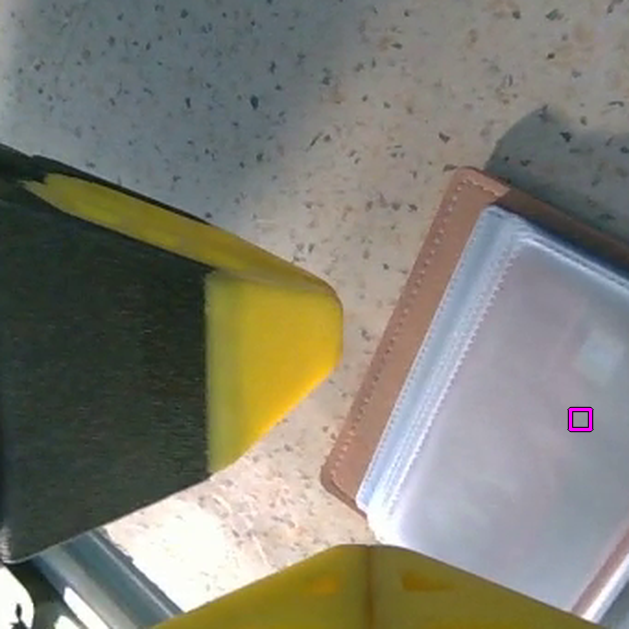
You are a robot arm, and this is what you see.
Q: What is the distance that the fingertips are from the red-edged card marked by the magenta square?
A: I estimate 0.081 m.
